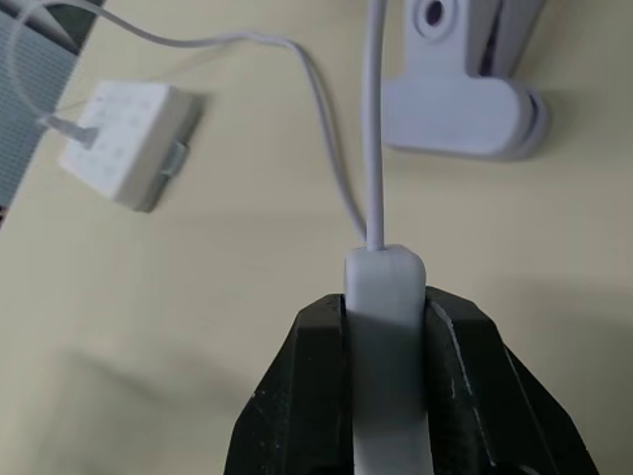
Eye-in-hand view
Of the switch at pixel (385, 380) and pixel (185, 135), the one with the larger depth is pixel (185, 135).
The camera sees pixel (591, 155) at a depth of 14 cm.
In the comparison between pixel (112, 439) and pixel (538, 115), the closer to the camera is pixel (538, 115).
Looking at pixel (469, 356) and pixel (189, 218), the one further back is pixel (189, 218).
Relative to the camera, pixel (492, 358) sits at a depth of 7 cm.
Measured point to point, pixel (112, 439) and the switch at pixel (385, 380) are 22 cm apart.
